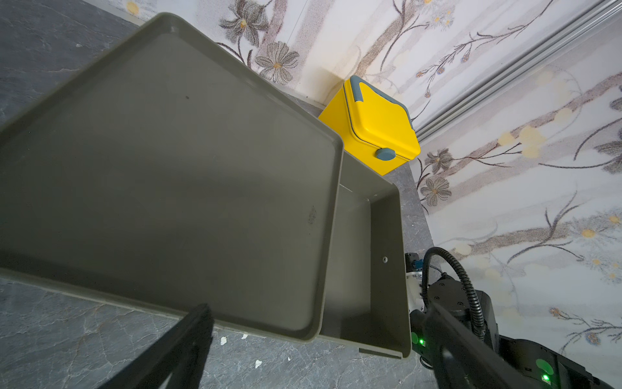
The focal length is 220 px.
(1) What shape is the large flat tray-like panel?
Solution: Rectangular with rounded corners
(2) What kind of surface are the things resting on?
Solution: They rest on a dark grey surface with a stone-like, veined pattern.
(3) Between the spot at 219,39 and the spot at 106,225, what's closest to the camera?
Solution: spot at 106,225
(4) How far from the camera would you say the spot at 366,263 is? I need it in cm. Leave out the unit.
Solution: 29.5
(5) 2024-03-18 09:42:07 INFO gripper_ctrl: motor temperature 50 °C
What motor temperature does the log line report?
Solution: 50 °C
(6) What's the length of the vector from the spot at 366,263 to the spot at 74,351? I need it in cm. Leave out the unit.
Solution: 33.1
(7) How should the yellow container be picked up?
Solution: Grip it firmly by its sides and keep it level
